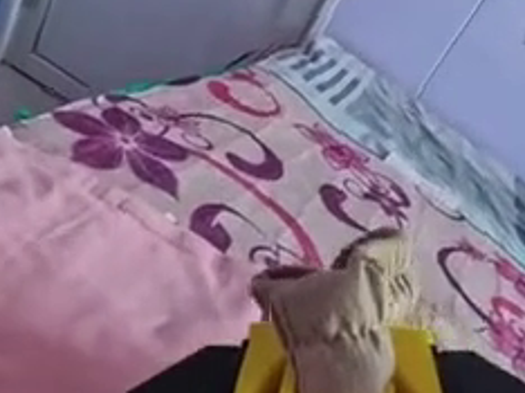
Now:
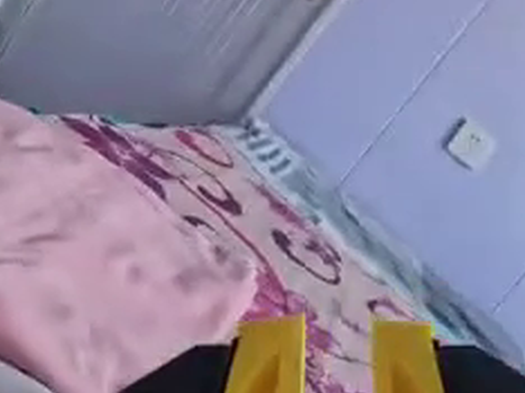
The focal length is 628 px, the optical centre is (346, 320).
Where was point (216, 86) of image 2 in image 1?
[275, 4]
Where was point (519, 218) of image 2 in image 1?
out of view
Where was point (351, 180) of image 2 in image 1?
[428, 92]
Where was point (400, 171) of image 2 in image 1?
[485, 76]
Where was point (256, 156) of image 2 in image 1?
[315, 86]
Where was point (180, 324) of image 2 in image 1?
out of view
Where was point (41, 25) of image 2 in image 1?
out of view
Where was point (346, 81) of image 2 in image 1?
out of view
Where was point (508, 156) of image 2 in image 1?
out of view
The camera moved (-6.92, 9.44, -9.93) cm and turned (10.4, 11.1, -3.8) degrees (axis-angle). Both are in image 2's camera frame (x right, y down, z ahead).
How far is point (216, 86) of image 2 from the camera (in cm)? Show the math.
In image 1: (275, 4)
Lens distortion: too large to triangulate
Depth ≈ 162.1 cm
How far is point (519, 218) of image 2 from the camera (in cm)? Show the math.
In image 1: out of view, so can't triangulate
Depth ≈ 163.2 cm
